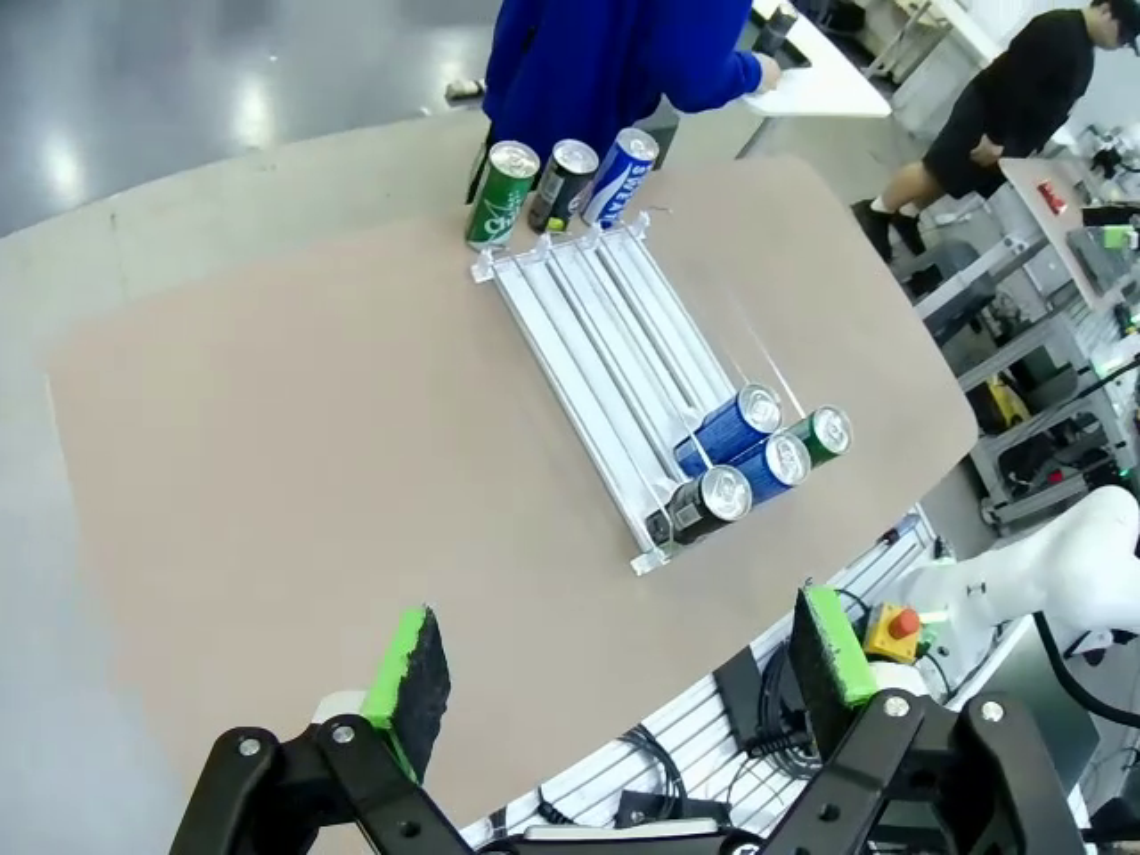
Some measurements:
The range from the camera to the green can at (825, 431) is 605 millimeters.
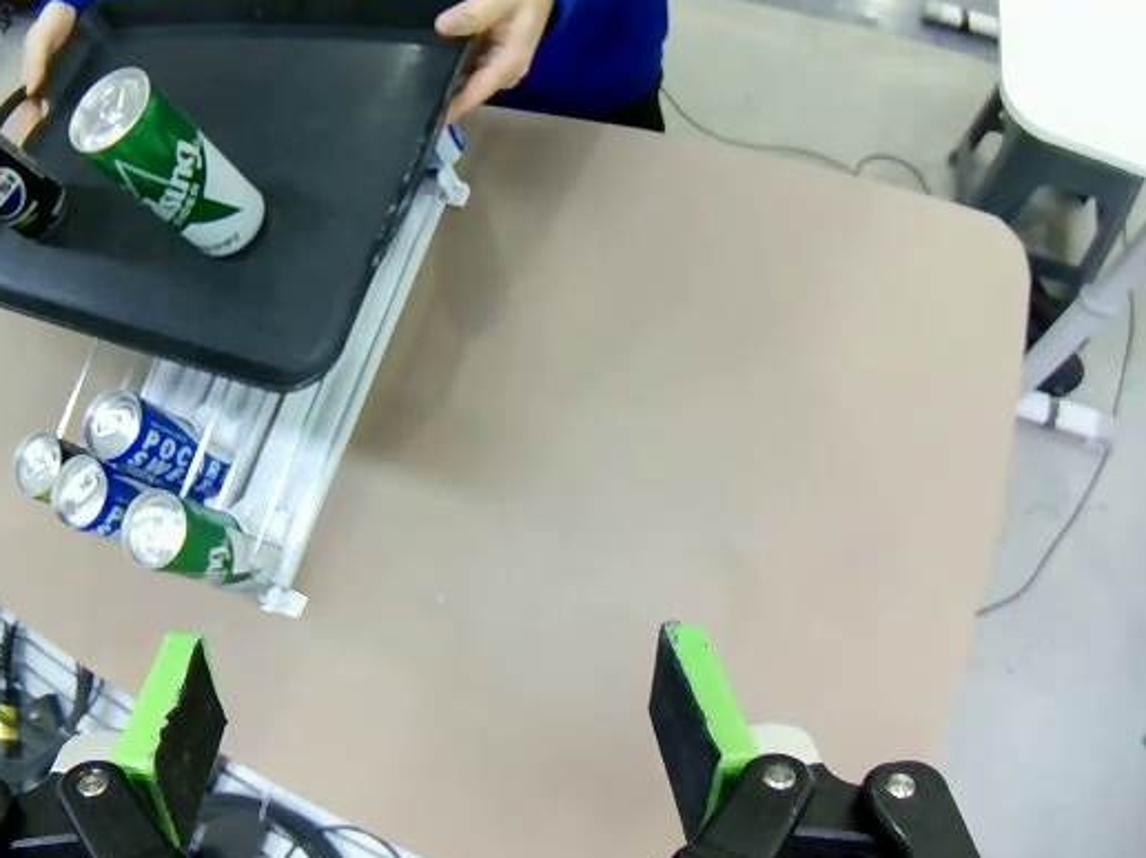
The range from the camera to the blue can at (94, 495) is 511 millimeters.
